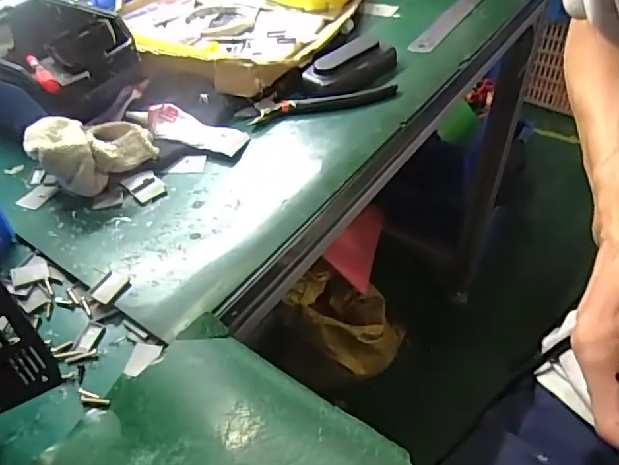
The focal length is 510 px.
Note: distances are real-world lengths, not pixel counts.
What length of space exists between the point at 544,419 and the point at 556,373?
4.2cm

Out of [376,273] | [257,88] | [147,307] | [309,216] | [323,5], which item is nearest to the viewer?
[147,307]

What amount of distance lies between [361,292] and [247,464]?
85.9cm

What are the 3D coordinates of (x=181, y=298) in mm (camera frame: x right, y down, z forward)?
(-84, 43, 325)

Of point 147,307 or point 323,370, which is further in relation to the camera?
point 323,370

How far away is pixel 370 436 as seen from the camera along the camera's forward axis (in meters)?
0.27

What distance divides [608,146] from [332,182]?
0.602 feet

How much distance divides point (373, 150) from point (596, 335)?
220 mm

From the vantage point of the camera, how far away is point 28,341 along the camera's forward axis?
0.25 metres

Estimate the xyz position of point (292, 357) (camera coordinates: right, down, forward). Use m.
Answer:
(-0.036, 0.242, 0.980)

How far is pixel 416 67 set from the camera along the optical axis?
526mm

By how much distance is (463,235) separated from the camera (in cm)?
118.8

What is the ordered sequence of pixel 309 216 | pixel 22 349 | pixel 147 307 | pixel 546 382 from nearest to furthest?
pixel 22 349, pixel 147 307, pixel 309 216, pixel 546 382

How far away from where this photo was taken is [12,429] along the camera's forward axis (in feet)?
0.87

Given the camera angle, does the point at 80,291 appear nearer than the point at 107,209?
Yes

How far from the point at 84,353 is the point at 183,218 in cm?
12.4

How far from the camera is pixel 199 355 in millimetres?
294

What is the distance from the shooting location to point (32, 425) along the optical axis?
26.8 cm

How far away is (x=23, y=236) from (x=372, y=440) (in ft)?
0.95

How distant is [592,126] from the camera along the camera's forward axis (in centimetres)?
36.2

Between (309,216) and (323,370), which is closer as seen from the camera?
(309,216)

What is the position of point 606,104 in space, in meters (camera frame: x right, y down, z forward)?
(0.199, -0.086, 0.363)

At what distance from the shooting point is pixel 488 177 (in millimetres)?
1110
